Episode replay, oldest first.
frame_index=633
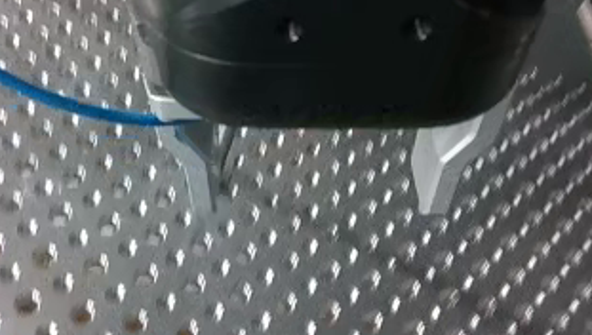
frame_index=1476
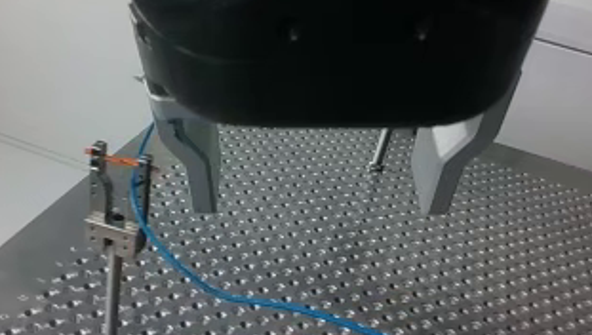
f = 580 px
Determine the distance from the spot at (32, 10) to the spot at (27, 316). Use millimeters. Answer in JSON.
{"estimate_mm": 1279}

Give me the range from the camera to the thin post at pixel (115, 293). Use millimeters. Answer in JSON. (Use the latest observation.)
{"estimate_mm": 348}

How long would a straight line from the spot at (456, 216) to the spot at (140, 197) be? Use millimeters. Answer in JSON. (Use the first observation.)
{"estimate_mm": 163}

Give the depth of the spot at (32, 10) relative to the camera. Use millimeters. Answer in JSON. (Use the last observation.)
{"estimate_mm": 1467}

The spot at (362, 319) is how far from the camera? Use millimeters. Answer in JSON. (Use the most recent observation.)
{"estimate_mm": 465}

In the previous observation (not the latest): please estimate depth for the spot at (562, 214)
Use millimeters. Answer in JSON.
{"estimate_mm": 337}

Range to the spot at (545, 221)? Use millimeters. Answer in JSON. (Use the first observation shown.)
{"estimate_mm": 329}

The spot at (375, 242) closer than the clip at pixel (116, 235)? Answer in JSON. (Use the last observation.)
{"estimate": false}

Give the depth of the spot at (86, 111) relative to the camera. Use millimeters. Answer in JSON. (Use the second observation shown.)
{"estimate_mm": 1582}

